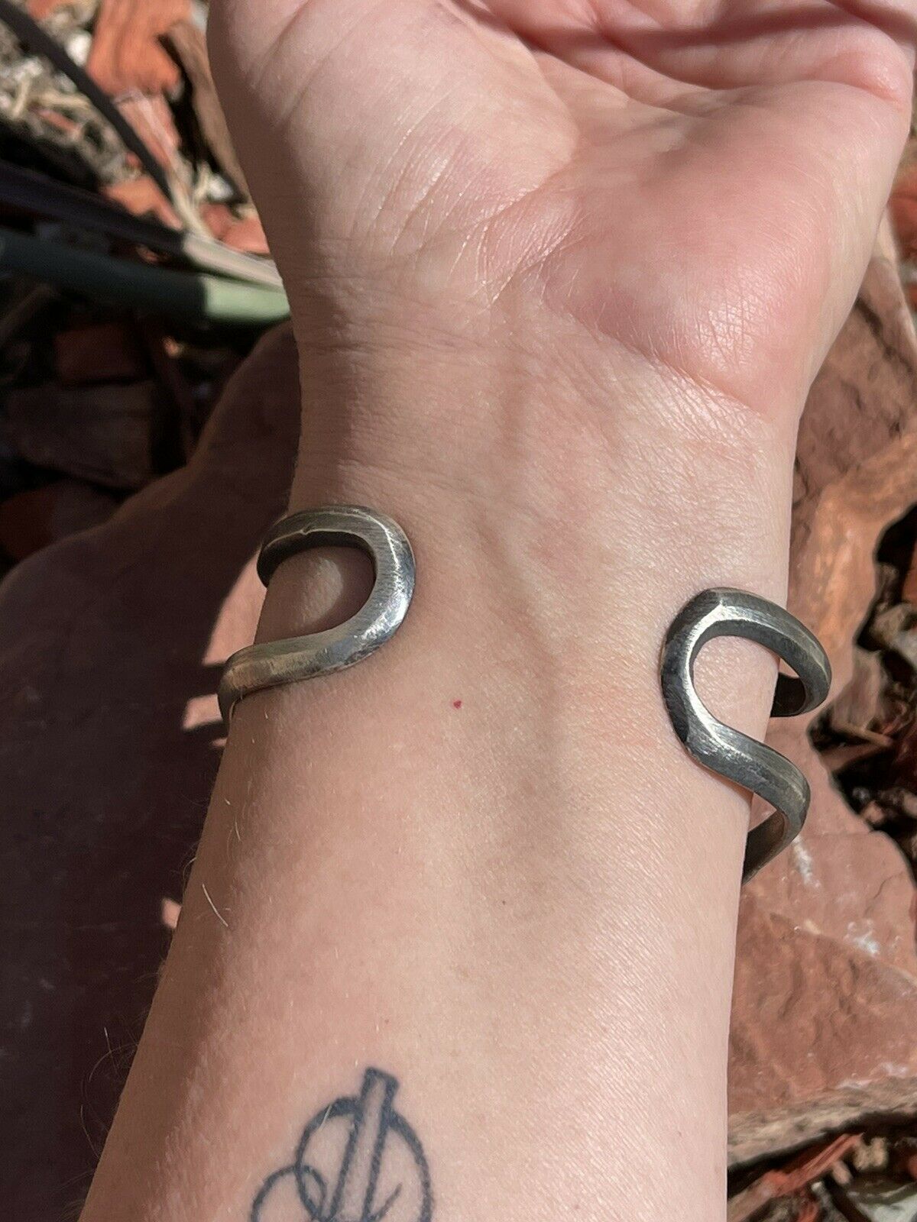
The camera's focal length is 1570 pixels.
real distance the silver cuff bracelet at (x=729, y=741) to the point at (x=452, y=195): 7.2 cm.
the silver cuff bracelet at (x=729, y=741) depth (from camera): 16.3 cm.
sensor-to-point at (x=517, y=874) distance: 15.8 cm.
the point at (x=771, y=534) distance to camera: 18.0 cm.
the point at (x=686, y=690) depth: 16.5 cm.
